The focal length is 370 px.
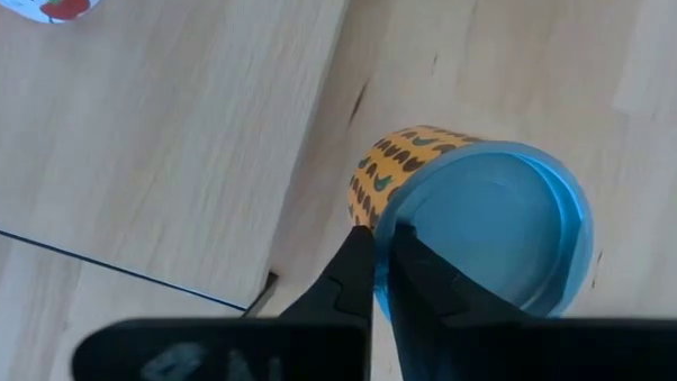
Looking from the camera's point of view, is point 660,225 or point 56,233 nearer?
point 56,233

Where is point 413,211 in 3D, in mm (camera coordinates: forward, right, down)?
(106, 22, 6)

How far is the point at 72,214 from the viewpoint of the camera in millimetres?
180

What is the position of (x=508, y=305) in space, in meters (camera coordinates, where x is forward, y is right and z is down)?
(0.064, 0.030, 0.020)

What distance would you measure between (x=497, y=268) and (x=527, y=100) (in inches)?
5.55

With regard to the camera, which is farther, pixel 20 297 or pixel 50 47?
pixel 20 297

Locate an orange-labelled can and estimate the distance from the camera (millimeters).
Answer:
[474, 229], 109 millimeters

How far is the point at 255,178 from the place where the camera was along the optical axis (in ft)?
0.571

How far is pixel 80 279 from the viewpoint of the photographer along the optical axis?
0.225m

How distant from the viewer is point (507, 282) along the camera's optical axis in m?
0.110

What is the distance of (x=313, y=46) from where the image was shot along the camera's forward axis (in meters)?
0.173

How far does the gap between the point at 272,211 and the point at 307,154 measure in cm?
5.6

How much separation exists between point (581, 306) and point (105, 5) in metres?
0.303

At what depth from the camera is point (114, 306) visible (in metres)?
0.223

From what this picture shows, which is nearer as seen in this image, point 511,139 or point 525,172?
point 525,172

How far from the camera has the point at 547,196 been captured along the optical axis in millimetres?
106

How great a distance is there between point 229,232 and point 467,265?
0.365 feet

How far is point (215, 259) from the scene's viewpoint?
0.175 meters
